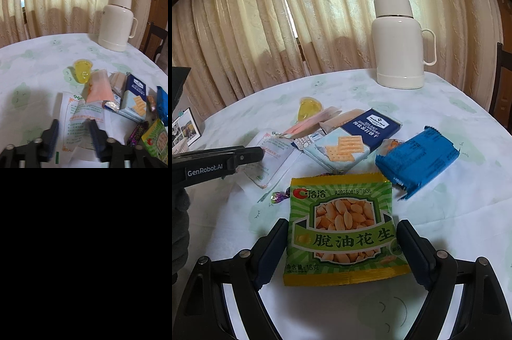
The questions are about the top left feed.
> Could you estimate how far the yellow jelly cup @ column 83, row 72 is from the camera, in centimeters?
19.9 cm
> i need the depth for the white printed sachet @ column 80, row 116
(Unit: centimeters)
14.2 cm
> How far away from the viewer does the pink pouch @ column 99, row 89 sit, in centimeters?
16.7 cm
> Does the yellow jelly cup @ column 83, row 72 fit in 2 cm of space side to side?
No
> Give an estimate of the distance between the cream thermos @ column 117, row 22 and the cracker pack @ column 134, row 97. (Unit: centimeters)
26.8 cm
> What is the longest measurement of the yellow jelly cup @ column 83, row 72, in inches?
2.1 in
